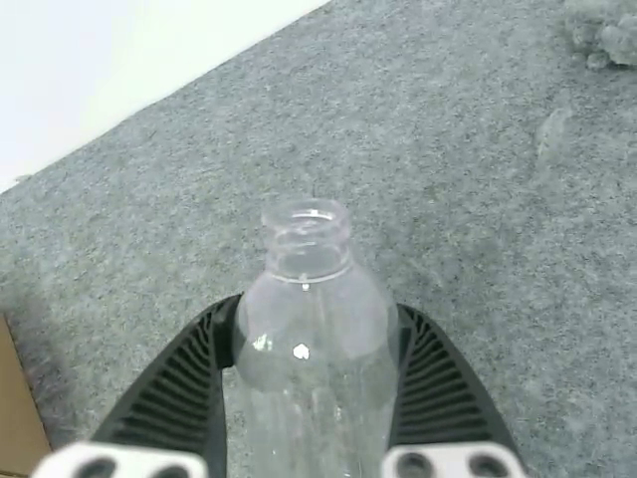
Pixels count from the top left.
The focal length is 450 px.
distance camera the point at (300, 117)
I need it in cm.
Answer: 35.5
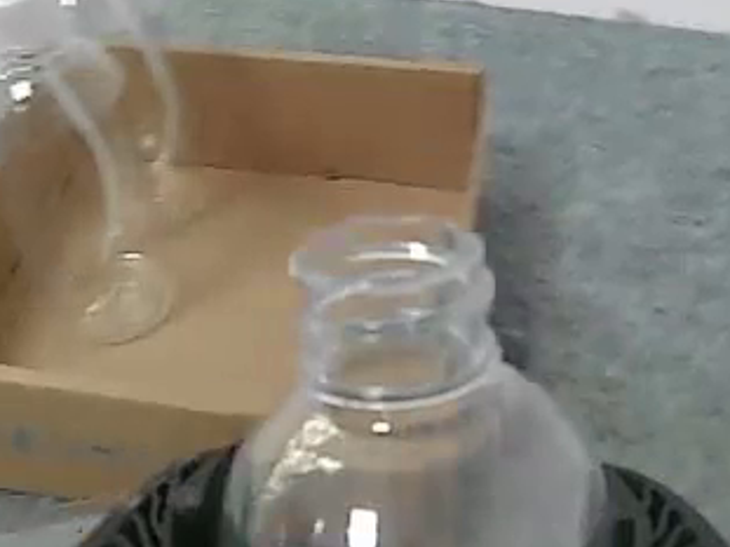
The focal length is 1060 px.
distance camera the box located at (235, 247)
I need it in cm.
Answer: 42.6
